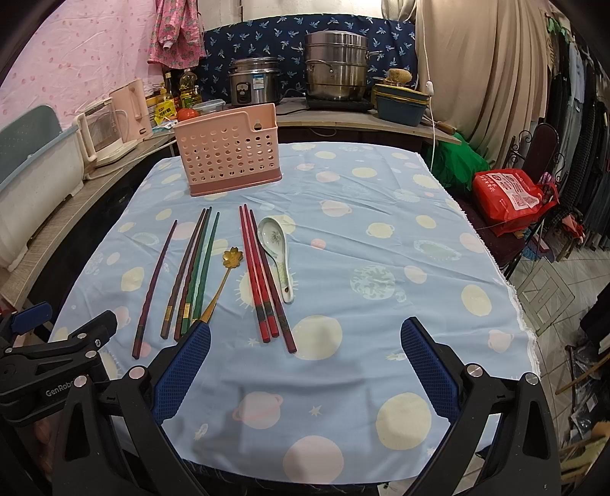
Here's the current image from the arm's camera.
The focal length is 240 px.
Operator: Find the distance between the spot at pixel 367,202 and the camera.
Robot: Roughly 0.376 metres from the viewpoint.
Operator: How much distance separates the camera from the spot at pixel 325,71?
Robot: I'd say 0.723 metres.
Operator: Tell me how far into the scene the spot at pixel 130,224 sits, measured from the camera.
Robot: Roughly 0.364 metres.
Operator: Along the viewing direction, how far away is the spot at pixel 350,203?
Robot: Around 0.373 metres.
Operator: Please report the distance between the lens and the spot at pixel 195,345.
Robot: The camera is 0.093 metres from the spot at pixel 195,345.
Operator: closest to cam between the spot at pixel 403,243 and the spot at pixel 243,169?
Robot: The spot at pixel 403,243, I think.
Operator: Please determine how far apart the spot at pixel 403,243 and the spot at pixel 243,169 are.
Robot: The distance is about 0.302 metres.
